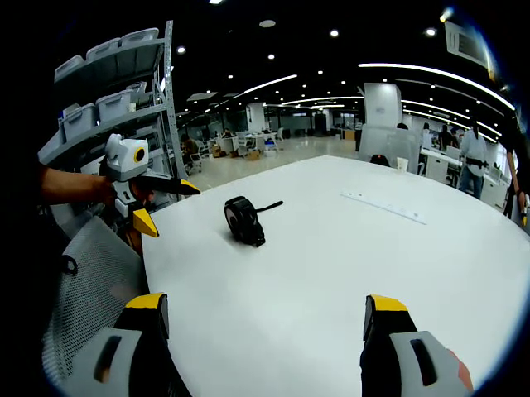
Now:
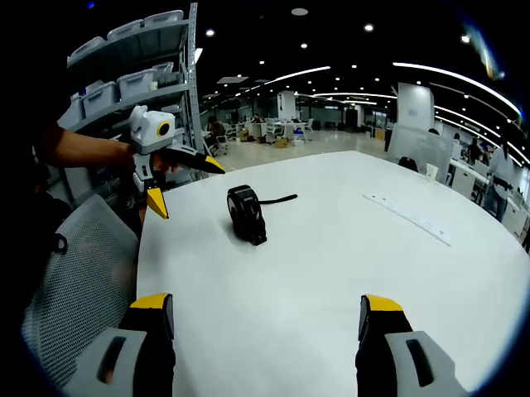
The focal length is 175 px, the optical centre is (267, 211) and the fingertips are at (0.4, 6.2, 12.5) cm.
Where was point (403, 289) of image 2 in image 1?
[394, 277]
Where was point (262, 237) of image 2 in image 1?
[261, 239]
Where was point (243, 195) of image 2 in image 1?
[241, 205]
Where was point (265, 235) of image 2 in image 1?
[264, 238]
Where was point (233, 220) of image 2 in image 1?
[232, 229]
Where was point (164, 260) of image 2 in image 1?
[173, 271]
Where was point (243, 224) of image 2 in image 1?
[243, 231]
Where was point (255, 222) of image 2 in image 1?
[253, 227]
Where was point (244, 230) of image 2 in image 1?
[245, 235]
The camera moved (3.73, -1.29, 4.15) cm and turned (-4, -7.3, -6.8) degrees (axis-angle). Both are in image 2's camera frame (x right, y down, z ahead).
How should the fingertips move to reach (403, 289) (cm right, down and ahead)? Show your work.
Same point in image 1: (394, 277)
Lens distortion: too large to triangulate
Estimated depth ≈ 18.9 cm
Right of the camera ≈ 20.9 cm
Down from the camera ≈ 12.0 cm
From the fingertips = (right, down, depth) − fingertips = (20.9, 12.0, 18.9) − (0.4, 6.2, 12.5) = (20.5, 5.8, 6.4) cm
Between the fingers? no
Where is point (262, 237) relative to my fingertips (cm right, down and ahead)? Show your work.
Same point in image 1: (261, 239)
Lens distortion: small
With the camera's turn undone = (261, 239) rotated by (4, 7.3, 6.8) degrees = (281, 227)
Shift in x = 281 − 262 = 19 px
Pixels from centre = 281 − 267 = 14 px
Depth = (focal length × move right − pixels from centre × move ahead) / shift = (175 × 3.73 − 14 × 4.15) / 19 = (652.75 − 58.1) / 19 = 594.65 / 19 = 31.3 cm
Right of the camera ≈ -1.0 cm
Down from the camera ≈ 4.8 cm
From the fingertips = (right, down, depth) − fingertips = (-1.0, 4.8, 31.3) − (0.4, 6.2, 12.5) = (-1.4, -1.4, 18.8) cm
Between the fingers? no
